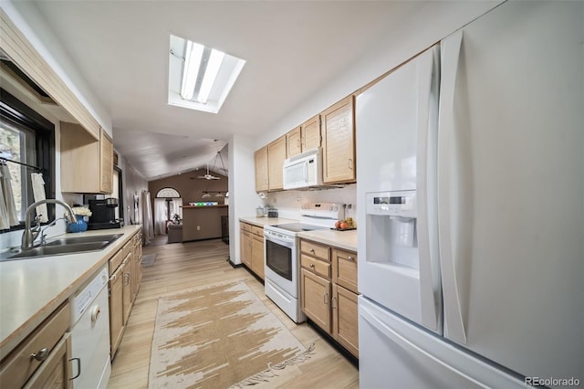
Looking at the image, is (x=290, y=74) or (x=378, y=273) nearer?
(x=378, y=273)

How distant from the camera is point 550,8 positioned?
529mm

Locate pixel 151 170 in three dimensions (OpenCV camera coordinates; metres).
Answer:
(-5.25, -0.90, 7.45)

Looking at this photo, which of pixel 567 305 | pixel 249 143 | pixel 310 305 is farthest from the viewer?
pixel 249 143

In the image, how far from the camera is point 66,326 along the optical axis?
791 mm

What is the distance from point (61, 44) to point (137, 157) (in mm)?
4541

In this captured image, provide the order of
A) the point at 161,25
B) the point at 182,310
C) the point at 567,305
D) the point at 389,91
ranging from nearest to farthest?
the point at 567,305 → the point at 389,91 → the point at 161,25 → the point at 182,310

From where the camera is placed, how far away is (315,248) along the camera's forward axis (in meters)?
1.75

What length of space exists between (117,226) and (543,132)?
3525mm

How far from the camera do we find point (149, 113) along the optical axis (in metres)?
2.69

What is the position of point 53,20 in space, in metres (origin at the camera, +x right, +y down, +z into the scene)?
(-1.53, -1.12, 1.29)

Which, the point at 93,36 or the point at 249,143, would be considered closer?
the point at 93,36

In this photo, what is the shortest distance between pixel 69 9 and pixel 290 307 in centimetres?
278

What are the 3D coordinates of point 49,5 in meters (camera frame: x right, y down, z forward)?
(-1.44, -1.13, 1.19)

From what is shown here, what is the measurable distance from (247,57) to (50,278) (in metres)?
1.86

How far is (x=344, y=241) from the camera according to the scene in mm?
1485

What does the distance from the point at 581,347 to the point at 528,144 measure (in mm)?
513

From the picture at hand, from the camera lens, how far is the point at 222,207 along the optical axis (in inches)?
265

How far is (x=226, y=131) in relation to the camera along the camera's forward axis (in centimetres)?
349

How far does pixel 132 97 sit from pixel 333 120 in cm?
227

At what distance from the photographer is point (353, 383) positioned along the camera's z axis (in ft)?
4.43

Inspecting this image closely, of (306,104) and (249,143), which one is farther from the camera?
(249,143)

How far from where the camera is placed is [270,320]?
204cm
